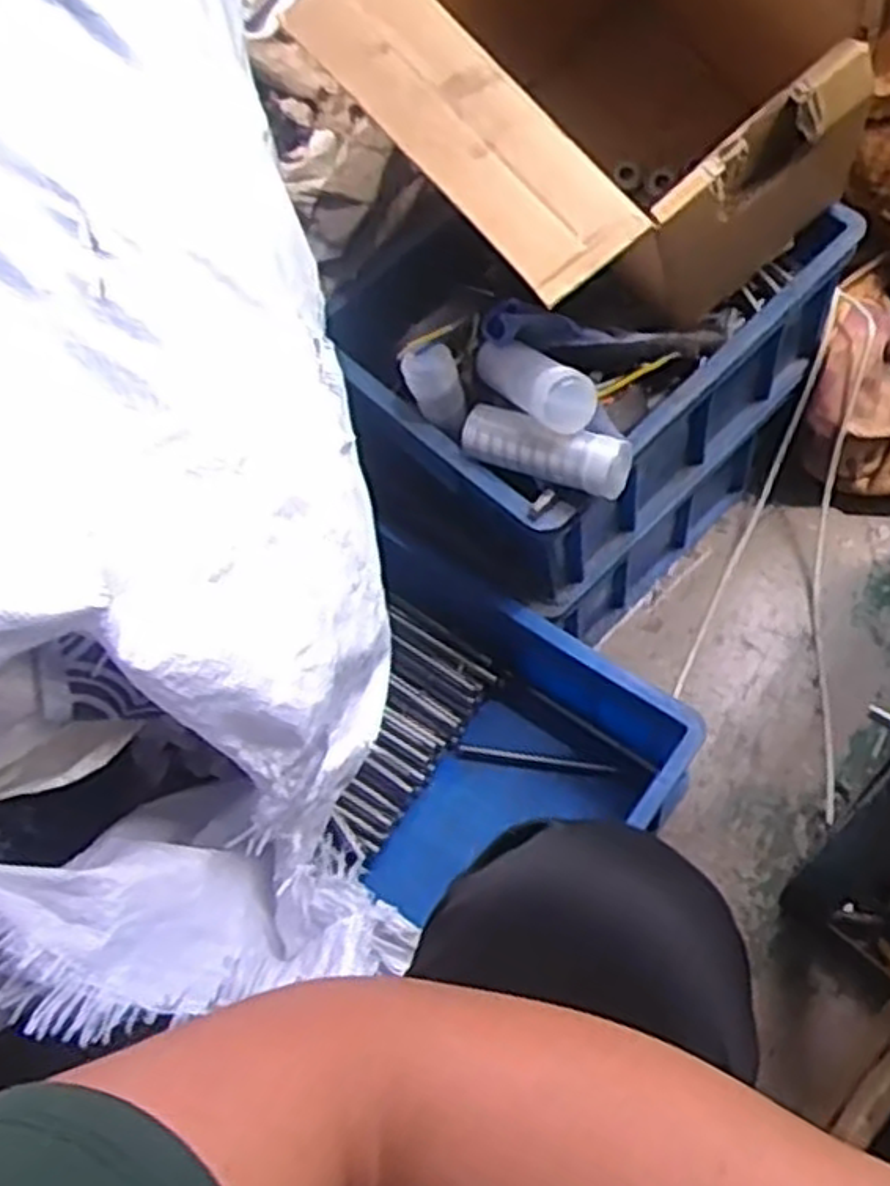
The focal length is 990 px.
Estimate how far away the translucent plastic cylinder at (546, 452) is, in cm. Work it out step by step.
Endpoints: (460, 430), (630, 472)
Real span: about 12.7 cm
Apparent span = sqrt((630 - 460)^2 + (472 - 430)^2) = 175 px
Distance = focal length * real span / apparent span = 990 * 12.7 / 175 = 71.8 cm
